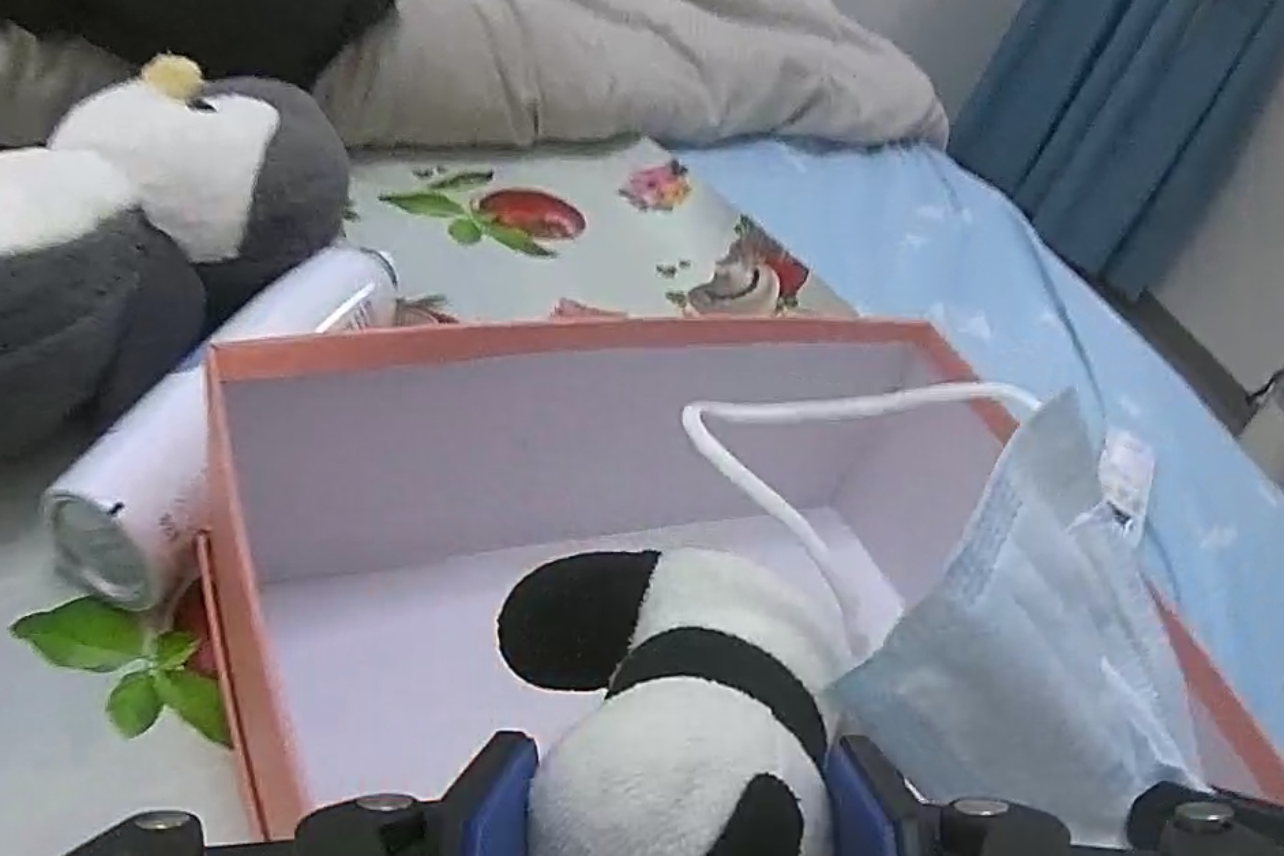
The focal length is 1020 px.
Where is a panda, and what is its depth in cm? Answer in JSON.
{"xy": [687, 798], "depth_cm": 12.7}
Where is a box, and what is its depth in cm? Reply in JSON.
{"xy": [549, 430], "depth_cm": 39.3}
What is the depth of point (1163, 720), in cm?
21.5
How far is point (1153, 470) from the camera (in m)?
0.670
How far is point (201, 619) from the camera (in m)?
0.367
